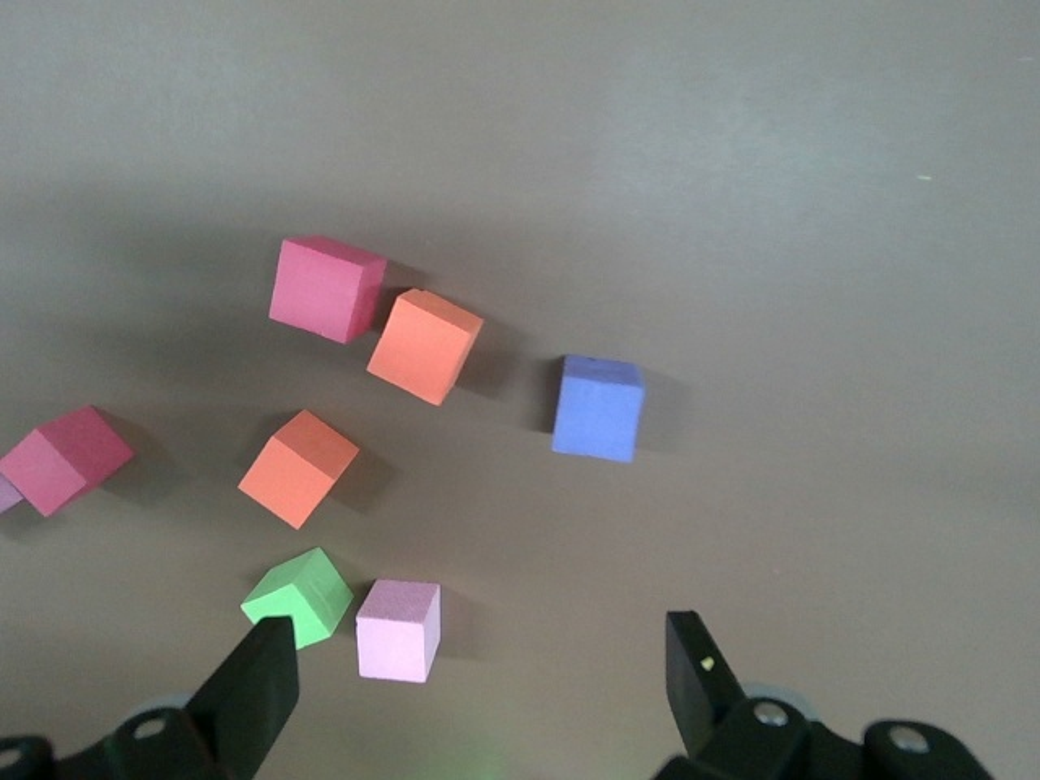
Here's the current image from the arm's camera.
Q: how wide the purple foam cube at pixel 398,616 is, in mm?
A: I'd estimate 71 millimetres.
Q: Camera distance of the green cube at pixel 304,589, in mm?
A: The green cube at pixel 304,589 sits about 534 millimetres away.
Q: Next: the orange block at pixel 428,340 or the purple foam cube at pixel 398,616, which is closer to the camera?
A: It's the orange block.
